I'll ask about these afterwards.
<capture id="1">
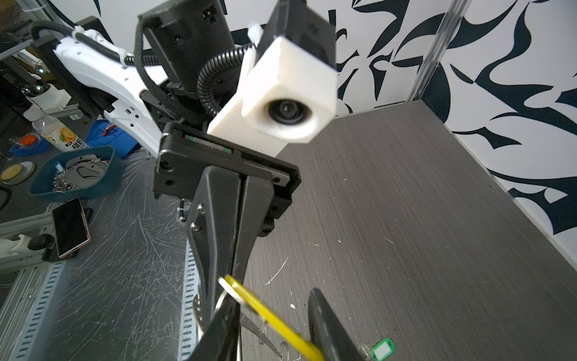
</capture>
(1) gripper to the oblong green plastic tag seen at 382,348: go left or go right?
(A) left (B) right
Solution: (B) right
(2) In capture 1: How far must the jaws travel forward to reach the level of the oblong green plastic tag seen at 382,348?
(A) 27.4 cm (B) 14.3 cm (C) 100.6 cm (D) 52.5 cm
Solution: (B) 14.3 cm
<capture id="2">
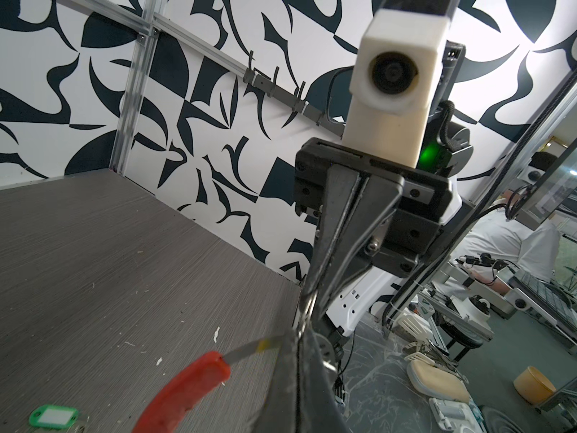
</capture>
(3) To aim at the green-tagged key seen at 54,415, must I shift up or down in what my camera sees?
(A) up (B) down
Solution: (B) down
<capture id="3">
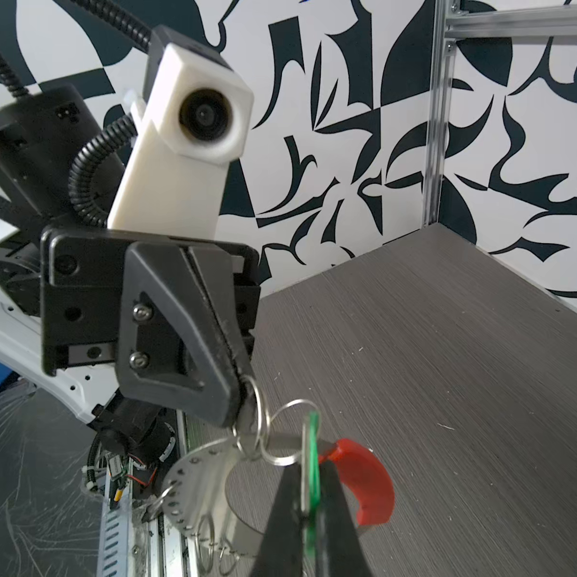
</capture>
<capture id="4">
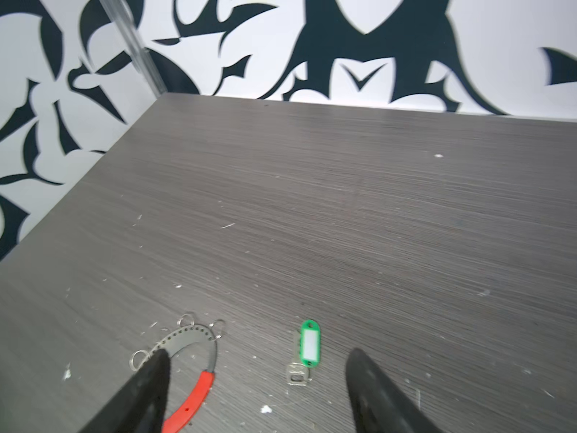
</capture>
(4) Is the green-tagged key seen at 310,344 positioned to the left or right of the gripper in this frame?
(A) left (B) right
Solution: (B) right
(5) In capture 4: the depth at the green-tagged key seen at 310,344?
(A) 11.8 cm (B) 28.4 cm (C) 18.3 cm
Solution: (B) 28.4 cm
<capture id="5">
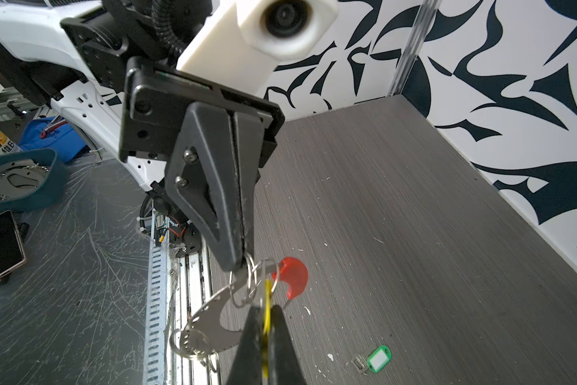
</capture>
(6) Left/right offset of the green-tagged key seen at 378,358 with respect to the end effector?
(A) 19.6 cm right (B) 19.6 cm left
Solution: (A) 19.6 cm right
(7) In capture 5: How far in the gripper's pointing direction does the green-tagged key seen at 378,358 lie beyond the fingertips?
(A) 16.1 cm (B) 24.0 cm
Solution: (A) 16.1 cm
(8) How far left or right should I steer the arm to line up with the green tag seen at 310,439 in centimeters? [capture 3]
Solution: 0.2 cm right.
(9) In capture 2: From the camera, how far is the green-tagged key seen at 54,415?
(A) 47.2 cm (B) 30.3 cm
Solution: (B) 30.3 cm
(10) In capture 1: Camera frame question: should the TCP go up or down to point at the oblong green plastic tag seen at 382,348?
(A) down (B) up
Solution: (A) down
